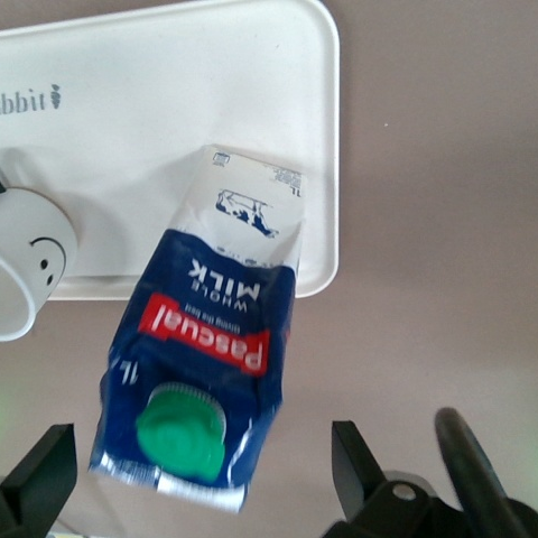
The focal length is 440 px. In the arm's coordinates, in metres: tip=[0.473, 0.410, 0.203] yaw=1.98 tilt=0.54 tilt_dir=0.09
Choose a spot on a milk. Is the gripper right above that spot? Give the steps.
Milk: at (207, 336)
Spot straight below the gripper: (203, 428)
Offset right in the image ≈ -0.006 m
Offset up in the image ≈ 0.014 m
Image right, in the arm's axes = (cos(yaw), sin(yaw)) = (cos(1.98), sin(1.98)) = (-0.398, 0.917)
Image up, in the arm's axes = (-sin(yaw), cos(yaw)) = (-0.917, -0.398)
Move = offset right × image right + offset up × image up = -0.006 × (-0.398, 0.917) + 0.014 × (-0.917, -0.398) = (-0.010, -0.011) m
Target = tip + move = (0.473, 0.410) + (-0.010, -0.011) = (0.463, 0.399) m
Length of the move = √((-0.010)² + (-0.011)²) = 0.015 m
Lined up (within 0.02 m)? 0.015 < 0.02, so yes
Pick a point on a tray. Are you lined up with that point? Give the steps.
Tray: at (151, 90)
Spot straight below the gripper: (203, 428)
Offset right in the image ≈ -0.079 m
Offset up in the image ≈ 0.072 m
Image right, in the arm's axes = (cos(yaw), sin(yaw)) = (cos(1.98), sin(1.98)) = (-0.398, 0.917)
Image up, in the arm's axes = (-sin(yaw), cos(yaw)) = (-0.917, -0.398)
Move = offset right × image right + offset up × image up = -0.079 × (-0.398, 0.917) + 0.072 × (-0.917, -0.398) = (-0.035, -0.101) m
Target = tip + move = (0.473, 0.410) + (-0.035, -0.101) = (0.438, 0.309) m
Length of the move = √((-0.035)² + (-0.101)²) = 0.107 m
Lined up (within 0.02 m)? 0.107 ≥ 0.02, so no
